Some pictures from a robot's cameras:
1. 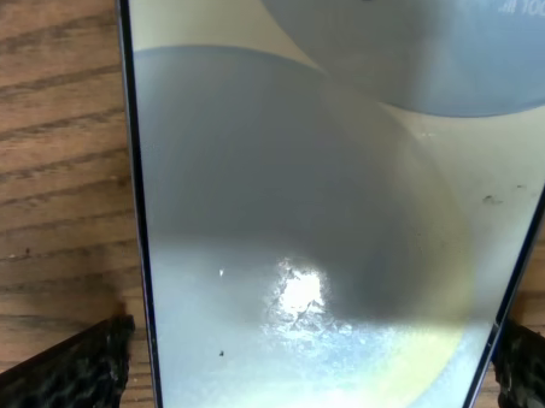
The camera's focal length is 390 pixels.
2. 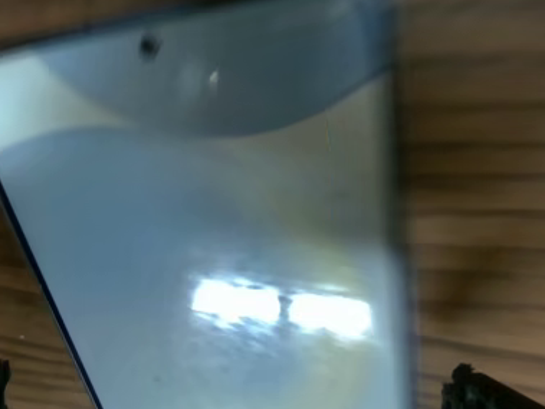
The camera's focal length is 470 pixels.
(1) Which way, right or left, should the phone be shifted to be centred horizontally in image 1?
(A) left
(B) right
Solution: (A)
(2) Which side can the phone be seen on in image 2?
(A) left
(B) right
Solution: (A)
